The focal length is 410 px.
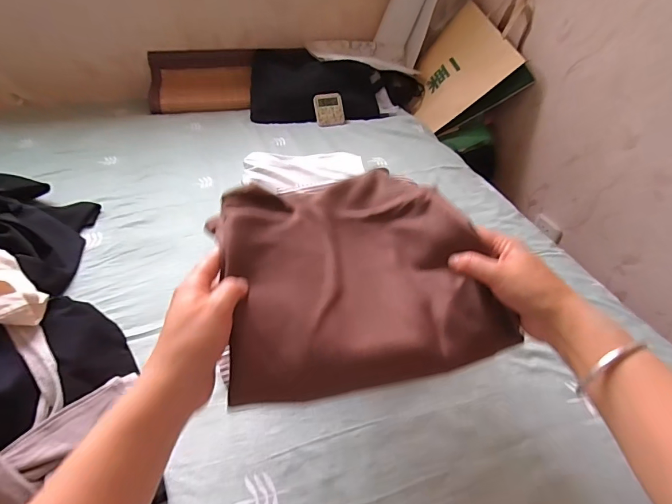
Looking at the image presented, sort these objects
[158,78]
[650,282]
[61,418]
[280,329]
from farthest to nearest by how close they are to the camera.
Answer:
1. [158,78]
2. [650,282]
3. [61,418]
4. [280,329]

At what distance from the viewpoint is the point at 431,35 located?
4.143 ft

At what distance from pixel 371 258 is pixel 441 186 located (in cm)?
46.8

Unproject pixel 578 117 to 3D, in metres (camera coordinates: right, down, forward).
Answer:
(0.562, -0.313, 0.953)

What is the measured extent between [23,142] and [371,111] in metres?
0.837

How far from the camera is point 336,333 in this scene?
1.167ft

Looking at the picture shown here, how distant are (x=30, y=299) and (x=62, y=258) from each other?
0.742 feet

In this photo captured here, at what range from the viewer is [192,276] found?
0.343 m

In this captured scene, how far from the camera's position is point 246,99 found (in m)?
1.152

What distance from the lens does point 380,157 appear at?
93.4 centimetres

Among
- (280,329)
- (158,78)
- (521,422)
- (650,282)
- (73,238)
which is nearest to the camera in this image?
(280,329)

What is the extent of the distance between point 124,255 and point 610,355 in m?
0.659

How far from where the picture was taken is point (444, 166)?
897 mm

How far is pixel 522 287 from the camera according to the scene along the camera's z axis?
354 mm

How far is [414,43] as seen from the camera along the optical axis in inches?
50.49

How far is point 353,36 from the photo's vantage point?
4.386ft

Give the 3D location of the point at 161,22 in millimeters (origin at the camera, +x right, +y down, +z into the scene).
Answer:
(-522, -688, 1231)

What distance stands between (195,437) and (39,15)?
1.314m

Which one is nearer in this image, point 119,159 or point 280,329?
point 280,329

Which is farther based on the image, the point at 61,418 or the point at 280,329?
the point at 61,418

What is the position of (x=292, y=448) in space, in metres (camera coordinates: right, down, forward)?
(-0.046, 0.206, 0.431)

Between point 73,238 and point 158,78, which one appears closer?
point 73,238

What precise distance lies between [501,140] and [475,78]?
19.1cm
